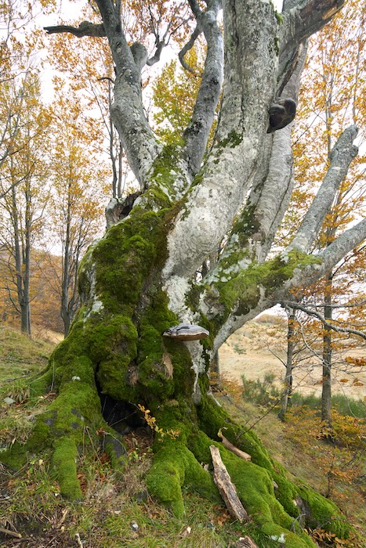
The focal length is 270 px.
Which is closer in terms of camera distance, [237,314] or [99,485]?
[99,485]

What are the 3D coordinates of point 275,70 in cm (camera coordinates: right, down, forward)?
(125, -275, 359)

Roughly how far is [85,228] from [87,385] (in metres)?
11.2

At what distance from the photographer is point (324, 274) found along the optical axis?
13.8ft

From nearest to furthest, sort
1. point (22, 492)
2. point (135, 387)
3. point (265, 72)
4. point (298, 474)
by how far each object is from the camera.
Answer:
point (22, 492) < point (135, 387) < point (265, 72) < point (298, 474)

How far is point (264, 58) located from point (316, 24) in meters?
1.16

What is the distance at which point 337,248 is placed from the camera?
4219mm

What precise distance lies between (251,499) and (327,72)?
1165cm

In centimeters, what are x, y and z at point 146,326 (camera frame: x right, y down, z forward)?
(-42, 60, 306)

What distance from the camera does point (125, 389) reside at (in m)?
2.68

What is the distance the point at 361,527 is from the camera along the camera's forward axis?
3635 mm

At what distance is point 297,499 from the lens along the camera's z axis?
2986mm

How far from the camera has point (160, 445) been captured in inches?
99.1

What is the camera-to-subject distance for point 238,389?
9789 mm

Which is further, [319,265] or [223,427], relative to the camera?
[319,265]

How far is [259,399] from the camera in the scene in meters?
11.4

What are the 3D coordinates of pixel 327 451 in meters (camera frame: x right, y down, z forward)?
(3.75, 4.60, 6.89)

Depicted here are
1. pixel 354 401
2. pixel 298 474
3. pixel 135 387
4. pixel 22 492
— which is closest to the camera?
pixel 22 492

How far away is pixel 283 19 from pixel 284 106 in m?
1.16

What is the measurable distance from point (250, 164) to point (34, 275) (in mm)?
14598

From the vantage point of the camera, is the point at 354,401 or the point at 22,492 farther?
the point at 354,401

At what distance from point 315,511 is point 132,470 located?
2.39 m

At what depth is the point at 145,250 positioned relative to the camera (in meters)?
3.24
